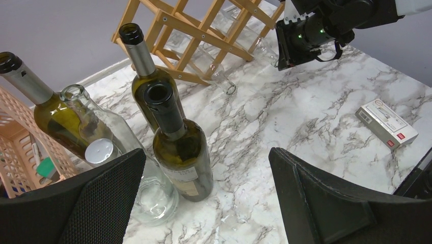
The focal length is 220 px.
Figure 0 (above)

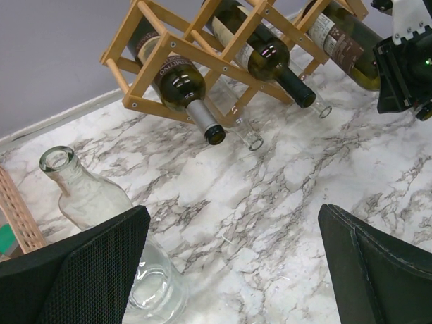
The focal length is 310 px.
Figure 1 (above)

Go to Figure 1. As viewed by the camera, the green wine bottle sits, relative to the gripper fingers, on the right.
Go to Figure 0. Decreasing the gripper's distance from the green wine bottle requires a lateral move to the left.
